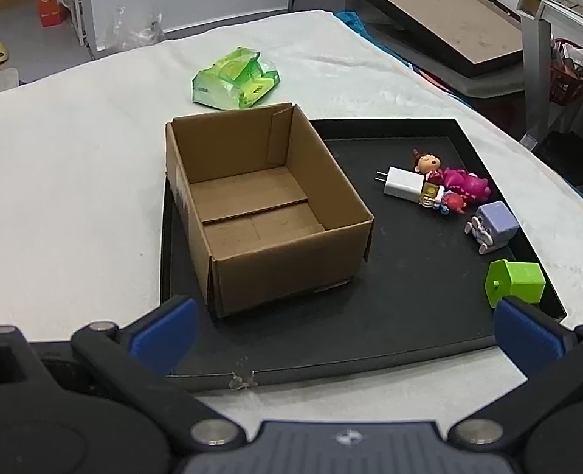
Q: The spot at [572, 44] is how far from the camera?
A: 841 mm
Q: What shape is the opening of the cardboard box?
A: The opening of the box is rectangular.
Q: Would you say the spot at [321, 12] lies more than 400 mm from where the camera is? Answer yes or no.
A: Yes
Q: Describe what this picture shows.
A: An open cardboard box sits on a black surface with a few small colourful objects to its right, a crinkly green bag behind it, and dark gripper parts with blue pads in the foreground.
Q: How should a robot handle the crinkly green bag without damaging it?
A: Pinch it gently, without crushing it.
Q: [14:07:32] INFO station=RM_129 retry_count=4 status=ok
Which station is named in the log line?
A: The station is RM_129.
